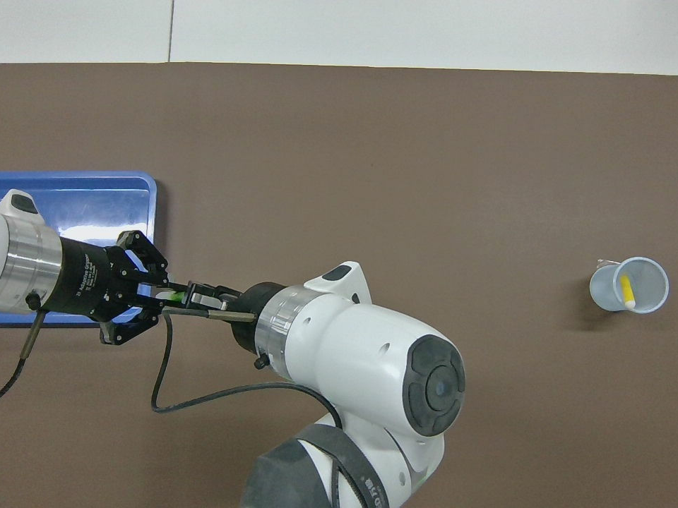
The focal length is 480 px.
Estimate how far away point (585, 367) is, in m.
0.858
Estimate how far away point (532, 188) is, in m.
0.905
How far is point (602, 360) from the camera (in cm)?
85.8
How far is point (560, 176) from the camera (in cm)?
91.0
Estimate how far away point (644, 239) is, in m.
0.890
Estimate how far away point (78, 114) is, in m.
0.920
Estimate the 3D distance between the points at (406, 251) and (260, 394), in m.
0.362
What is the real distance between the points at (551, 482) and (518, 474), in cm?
5.7
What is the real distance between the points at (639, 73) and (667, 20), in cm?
14.0
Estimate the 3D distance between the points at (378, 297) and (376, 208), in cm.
16.5
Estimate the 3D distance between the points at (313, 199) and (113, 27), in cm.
52.0
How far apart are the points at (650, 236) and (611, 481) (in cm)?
44.0
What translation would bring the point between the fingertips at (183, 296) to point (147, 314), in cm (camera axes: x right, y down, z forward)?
-2.3, 1.6, -5.5
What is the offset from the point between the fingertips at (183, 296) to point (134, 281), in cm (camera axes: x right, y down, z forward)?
-2.7, -2.4, -7.8
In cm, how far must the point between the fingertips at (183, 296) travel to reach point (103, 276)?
14.4
